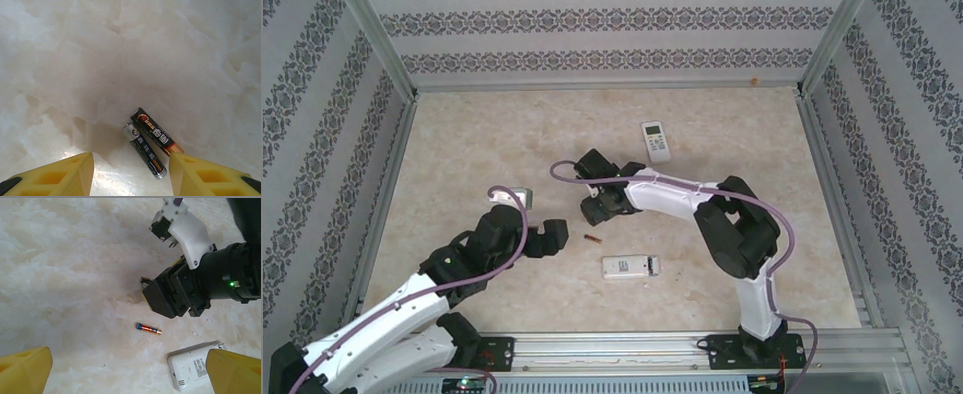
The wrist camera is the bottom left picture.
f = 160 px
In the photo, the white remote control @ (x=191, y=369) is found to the right of the gripper.
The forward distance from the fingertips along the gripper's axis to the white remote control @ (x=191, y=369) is 10.7 cm.
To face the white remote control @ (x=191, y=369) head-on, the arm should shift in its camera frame down.
